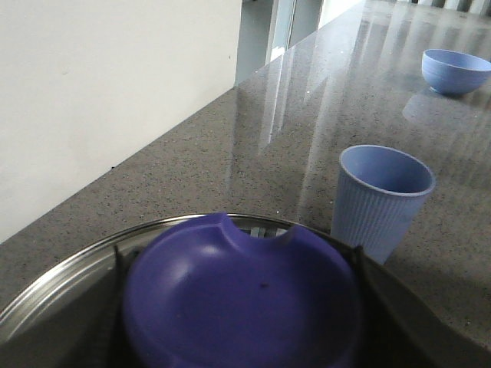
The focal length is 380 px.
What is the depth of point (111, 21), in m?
0.399
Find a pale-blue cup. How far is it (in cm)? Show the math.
Pixel: (370, 195)
Edges: (338, 176), (412, 219)
Size in the image = √((412 - 338)² + (219 - 176)²) = 86 px
True size ≈ 7.5 cm
Distance = focal length · true size / size in the image = 380 · 7.5 / 86 = 33.1 cm
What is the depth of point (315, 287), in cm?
9.6
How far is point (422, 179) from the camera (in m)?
0.348
